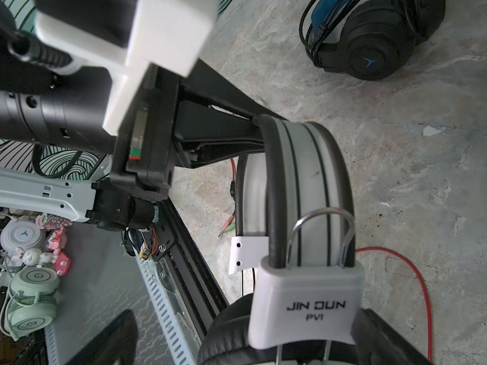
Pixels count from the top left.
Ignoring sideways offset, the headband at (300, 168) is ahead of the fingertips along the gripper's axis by 2.8 centimeters.
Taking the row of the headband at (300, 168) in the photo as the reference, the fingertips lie below it.
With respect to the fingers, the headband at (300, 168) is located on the right.
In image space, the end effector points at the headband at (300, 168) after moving up.
